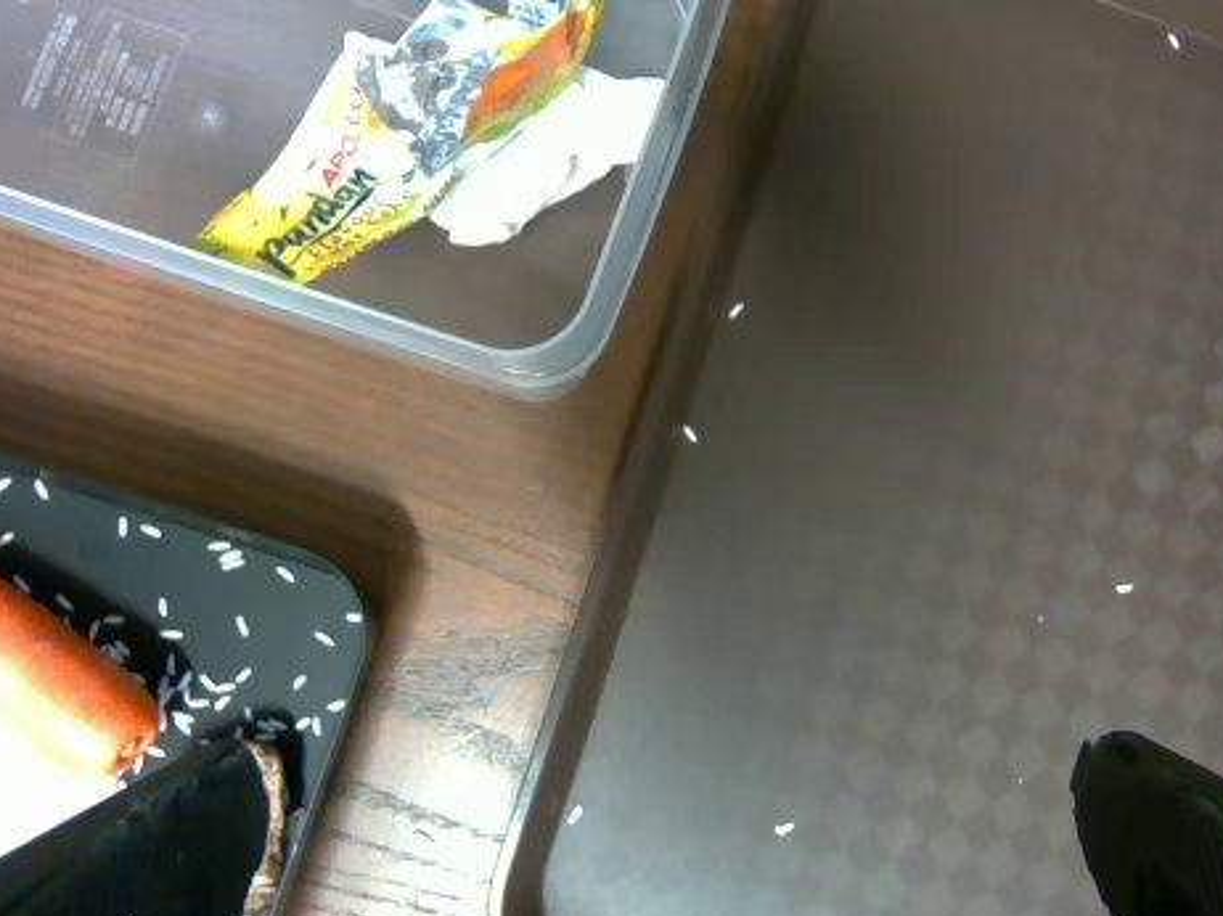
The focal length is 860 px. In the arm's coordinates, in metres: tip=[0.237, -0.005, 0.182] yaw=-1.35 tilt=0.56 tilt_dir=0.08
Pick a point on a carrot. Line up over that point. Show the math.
Carrot: at (17, 657)
Going straight down, the gripper lands at: (618, 637)
Gap right in the picture ≈ -0.173 m
Gap up in the picture ≈ -0.004 m
Picture right, in the arm's axes = (cos(yaw), sin(yaw)) = (cos(-1.35), sin(-1.35)) = (0.219, -0.976)
Picture up, in the arm's axes = (-sin(yaw), cos(yaw)) = (0.976, 0.219)
Move = gap right × picture right + gap up × picture up = -0.173 × (0.219, -0.976) + (-0.004) × (0.976, 0.219) = (-0.042, 0.168) m
New position = tip + move = (0.237, -0.005) + (-0.042, 0.168) = (0.195, 0.163) m
Distance to move = √((-0.042)² + 0.168²) = 0.173 m
Already lined up (within 0.02 m)? 0.173 ≥ 0.02, so no
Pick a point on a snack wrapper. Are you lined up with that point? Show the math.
Snack wrapper: at (430, 93)
Going straight down, the gripper lands at: (618, 637)
Gap right in the picture ≈ -0.060 m
Gap up in the picture ≈ 0.164 m
Picture right, in the arm's axes = (cos(yaw), sin(yaw)) = (cos(-1.35), sin(-1.35)) = (0.219, -0.976)
Picture up, in the arm's axes = (-sin(yaw), cos(yaw)) = (0.976, 0.219)
Move = gap right × picture right + gap up × picture up = -0.060 × (0.219, -0.976) + 0.164 × (0.976, 0.219) = (0.147, 0.094) m
New position = tip + move = (0.237, -0.005) + (0.147, 0.094) = (0.384, 0.089) m
Distance to move = √(0.147² + 0.094²) = 0.174 m
Lined up (within 0.02 m)? 0.174 ≥ 0.02, so no
